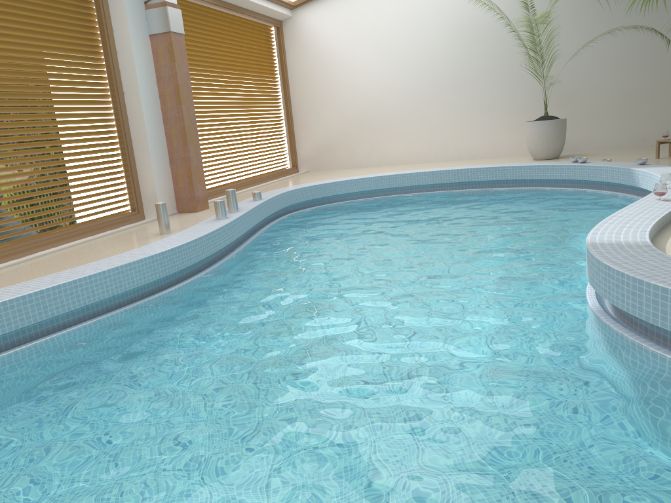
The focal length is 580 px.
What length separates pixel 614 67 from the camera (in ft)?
32.8

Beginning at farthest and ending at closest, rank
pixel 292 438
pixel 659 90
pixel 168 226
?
pixel 659 90 → pixel 168 226 → pixel 292 438

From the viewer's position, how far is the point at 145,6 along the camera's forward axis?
274 inches

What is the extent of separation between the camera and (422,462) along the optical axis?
2.06 m

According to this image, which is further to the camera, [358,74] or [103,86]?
[358,74]

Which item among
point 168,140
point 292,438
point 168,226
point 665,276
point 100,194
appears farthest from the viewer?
point 168,140

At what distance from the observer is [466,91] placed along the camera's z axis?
10.8 metres

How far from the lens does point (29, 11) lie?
5.93m

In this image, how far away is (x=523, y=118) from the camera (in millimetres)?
10626

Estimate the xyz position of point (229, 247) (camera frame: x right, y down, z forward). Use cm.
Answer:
(-111, -4, 606)

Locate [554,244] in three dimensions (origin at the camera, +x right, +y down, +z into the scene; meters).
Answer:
(1.88, -0.06, 4.99)

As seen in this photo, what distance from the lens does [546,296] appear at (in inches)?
145

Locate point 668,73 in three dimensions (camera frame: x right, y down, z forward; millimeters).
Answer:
(5606, -3004, 9777)

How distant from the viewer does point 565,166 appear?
7962mm

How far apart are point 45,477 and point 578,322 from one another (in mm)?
2675

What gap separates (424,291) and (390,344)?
0.95 m

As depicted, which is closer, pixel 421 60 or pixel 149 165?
pixel 149 165

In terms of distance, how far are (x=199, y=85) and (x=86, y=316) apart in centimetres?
577

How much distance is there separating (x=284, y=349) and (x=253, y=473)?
1.17 meters

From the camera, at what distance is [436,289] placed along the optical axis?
13.3 feet

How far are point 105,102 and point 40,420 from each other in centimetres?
519

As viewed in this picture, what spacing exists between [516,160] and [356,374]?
8081 millimetres

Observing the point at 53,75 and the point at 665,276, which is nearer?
the point at 665,276
